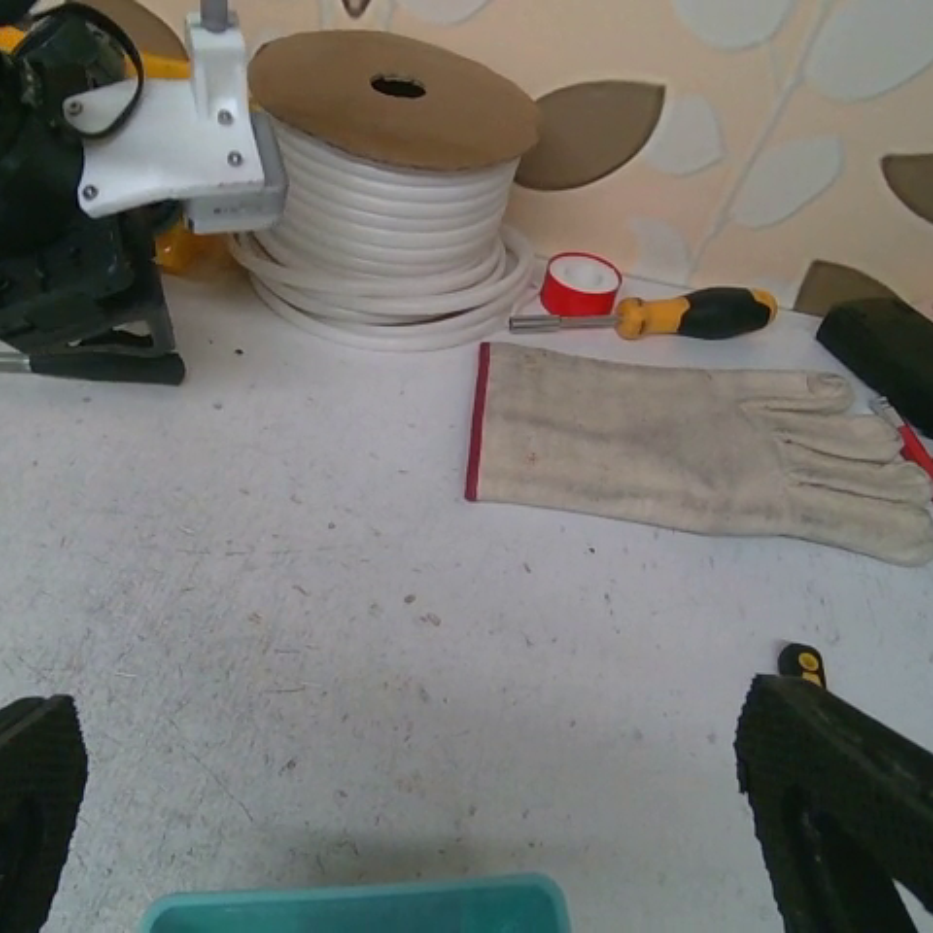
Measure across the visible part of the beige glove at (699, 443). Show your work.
True size ≈ 24.4 cm
Edges: (476, 410), (928, 478)
Apparent size = √((928 - 476)² + (478 - 410)²) = 457 px
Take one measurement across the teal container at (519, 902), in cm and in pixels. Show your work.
True size ≈ 10.3 cm
Edges: (156, 903), (564, 903)
Apparent size = 564 - 156 = 408 px
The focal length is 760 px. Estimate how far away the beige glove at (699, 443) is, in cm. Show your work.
Depth = focal length · true size / apparent size = 760 · 24.4 / 457 = 40.6 cm
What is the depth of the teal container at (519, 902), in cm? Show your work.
Depth = focal length · true size / apparent size = 760 · 10.3 / 408 = 19.2 cm
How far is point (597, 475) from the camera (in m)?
0.383
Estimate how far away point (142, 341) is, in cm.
40.2
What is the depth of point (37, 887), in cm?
8.4
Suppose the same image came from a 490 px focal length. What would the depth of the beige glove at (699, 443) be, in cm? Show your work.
Depth = focal length · true size / apparent size = 490 · 24.4 / 457 = 26.2 cm
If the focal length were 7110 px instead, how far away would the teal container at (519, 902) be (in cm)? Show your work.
Depth = focal length · true size / apparent size = 7110 · 10.3 / 408 = 179.5 cm
